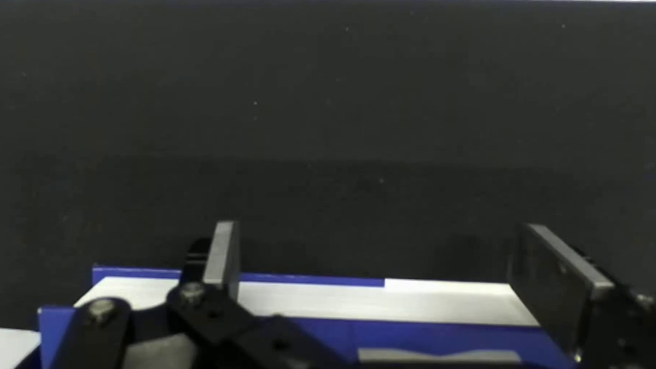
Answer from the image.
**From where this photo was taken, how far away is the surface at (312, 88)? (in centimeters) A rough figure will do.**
approx. 16 cm

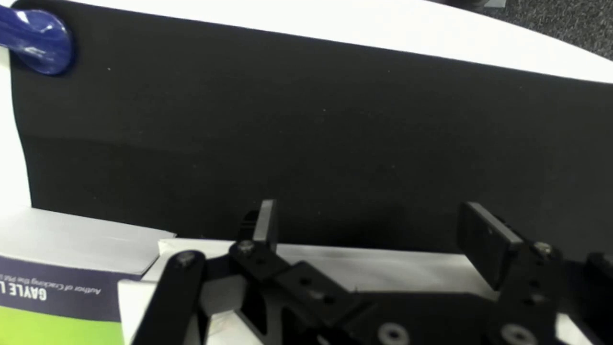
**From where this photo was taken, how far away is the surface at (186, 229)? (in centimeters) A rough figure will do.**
approx. 20 cm

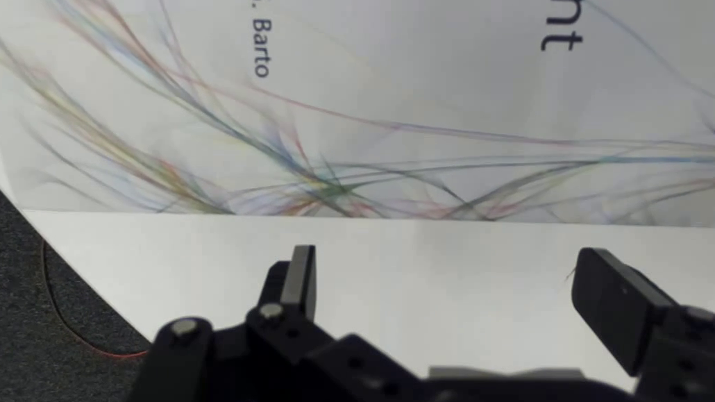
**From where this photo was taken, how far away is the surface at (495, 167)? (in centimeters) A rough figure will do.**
approx. 14 cm

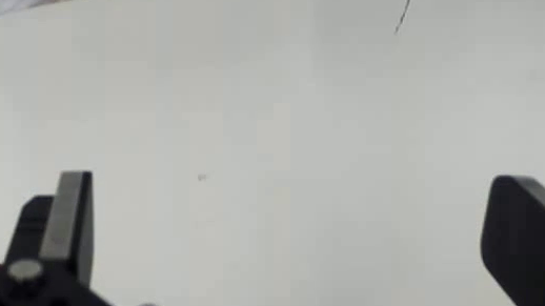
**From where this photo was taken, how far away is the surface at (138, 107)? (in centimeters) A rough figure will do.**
approx. 30 cm

